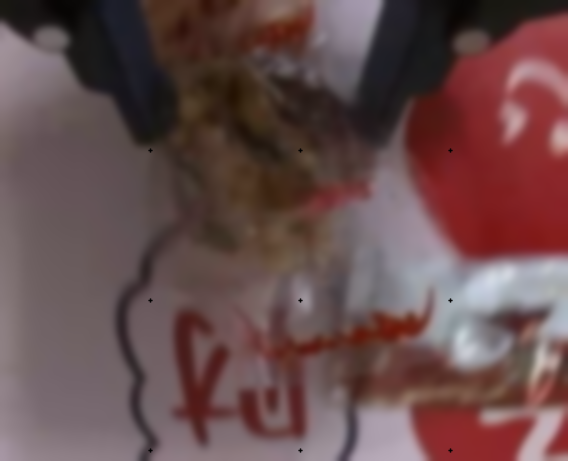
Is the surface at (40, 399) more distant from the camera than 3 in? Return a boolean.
True
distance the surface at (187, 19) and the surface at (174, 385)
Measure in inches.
4.5
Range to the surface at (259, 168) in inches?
4.0
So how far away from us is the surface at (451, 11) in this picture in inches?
2.9
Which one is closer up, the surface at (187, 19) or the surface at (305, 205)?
surface at (305, 205)
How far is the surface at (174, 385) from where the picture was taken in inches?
6.0
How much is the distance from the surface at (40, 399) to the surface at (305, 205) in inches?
5.1
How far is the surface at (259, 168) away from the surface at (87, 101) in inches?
2.7
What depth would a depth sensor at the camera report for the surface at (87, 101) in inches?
5.3
